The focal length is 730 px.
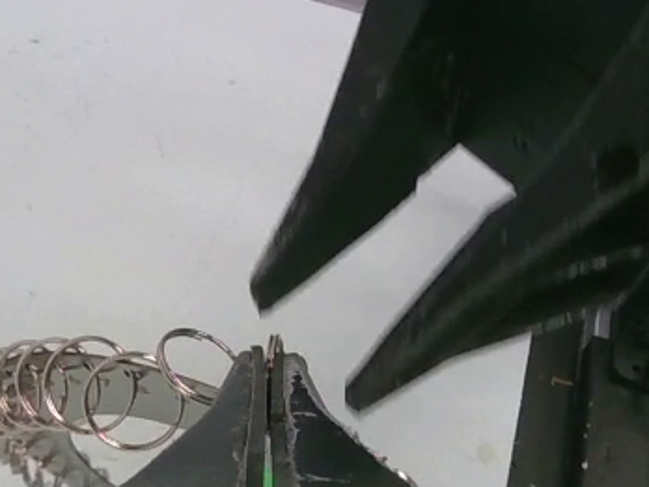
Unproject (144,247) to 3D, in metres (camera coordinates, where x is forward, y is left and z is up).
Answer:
(0.507, 0.127, -0.003)

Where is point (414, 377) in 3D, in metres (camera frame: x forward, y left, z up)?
(0.175, -0.021, -0.032)

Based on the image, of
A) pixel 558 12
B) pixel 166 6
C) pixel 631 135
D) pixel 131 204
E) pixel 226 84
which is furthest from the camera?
pixel 166 6

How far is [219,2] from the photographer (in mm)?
721

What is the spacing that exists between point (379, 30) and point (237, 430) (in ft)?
0.345

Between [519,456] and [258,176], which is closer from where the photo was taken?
[519,456]

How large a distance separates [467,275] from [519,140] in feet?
0.157

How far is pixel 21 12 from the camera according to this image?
673 mm

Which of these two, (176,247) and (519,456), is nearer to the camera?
(519,456)

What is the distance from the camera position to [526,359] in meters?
0.488

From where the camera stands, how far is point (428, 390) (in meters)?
0.462

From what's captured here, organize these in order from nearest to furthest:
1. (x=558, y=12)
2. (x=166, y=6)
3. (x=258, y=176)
1. (x=558, y=12)
2. (x=258, y=176)
3. (x=166, y=6)

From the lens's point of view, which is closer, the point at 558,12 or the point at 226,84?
the point at 558,12

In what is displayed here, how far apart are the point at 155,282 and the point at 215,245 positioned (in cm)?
5.3

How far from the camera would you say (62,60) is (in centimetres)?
63.4

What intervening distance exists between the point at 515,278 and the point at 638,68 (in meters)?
0.049

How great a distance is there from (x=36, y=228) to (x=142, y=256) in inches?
3.17

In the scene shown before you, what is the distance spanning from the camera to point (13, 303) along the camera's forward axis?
18.21 inches

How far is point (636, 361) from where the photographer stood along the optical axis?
48.1 cm

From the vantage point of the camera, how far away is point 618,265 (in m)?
0.172

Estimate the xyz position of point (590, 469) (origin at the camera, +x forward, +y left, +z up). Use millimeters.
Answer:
(435, -157, -134)

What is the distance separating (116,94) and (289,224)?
47.2cm

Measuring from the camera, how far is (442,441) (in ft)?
1.441
